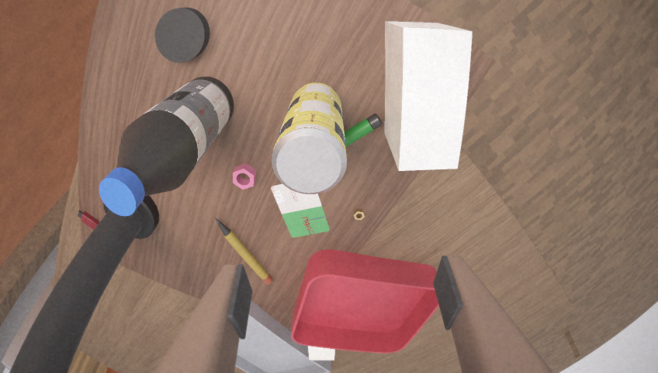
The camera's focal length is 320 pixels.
The range offset of the nut at [242, 181] beyond the can at [311, 141] is 167 mm.
Between the marker at [362, 129] and the block at [426, 93], the distance is 104 mm.
Point [320, 144] sits 210 mm from the camera.
The bottle at [167, 144] sits 204 mm from the camera.
